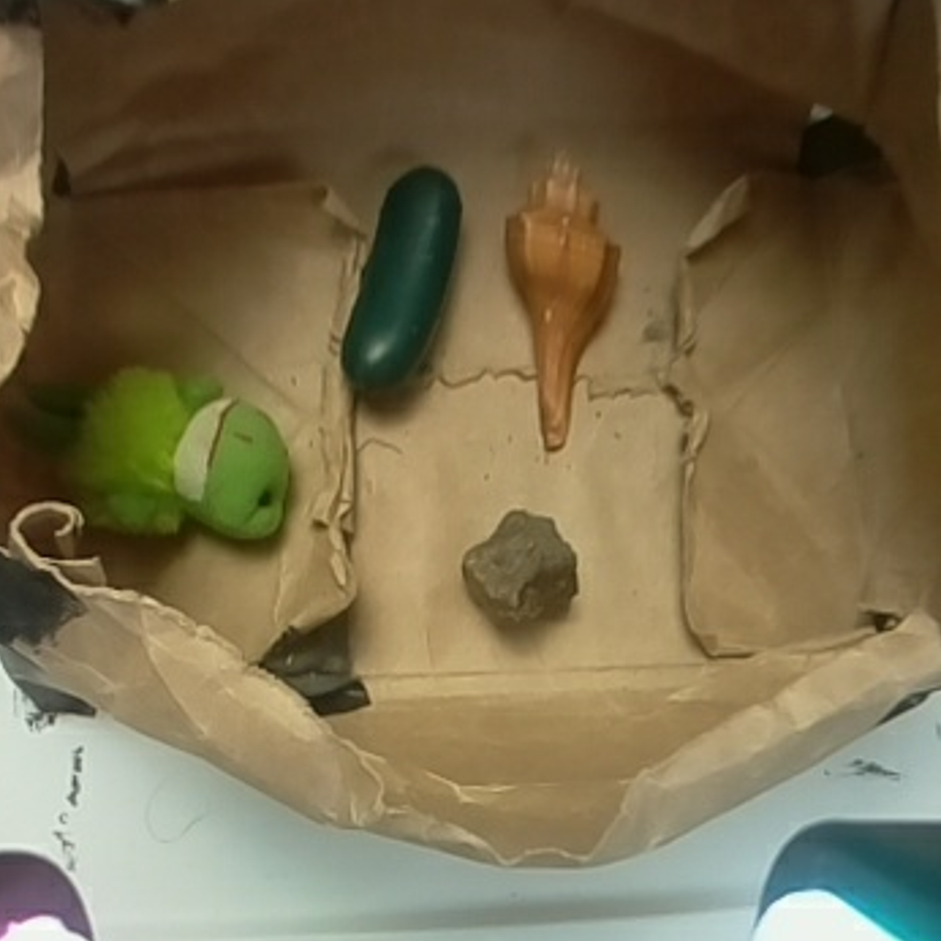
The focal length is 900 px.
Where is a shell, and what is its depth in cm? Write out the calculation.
Pixel: (564, 262)
Endpoints: (528, 310), (614, 293)
Size in the image = √((614 − 528)² + (310 − 293)²) = 88 px
Physical size ≈ 2.6 cm
Depth = focal length × physical size / size in the image = 900 × 2.6 / 88 = 26.6 cm
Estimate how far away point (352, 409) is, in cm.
27.2
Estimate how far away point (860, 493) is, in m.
0.271
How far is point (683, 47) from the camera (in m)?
0.258
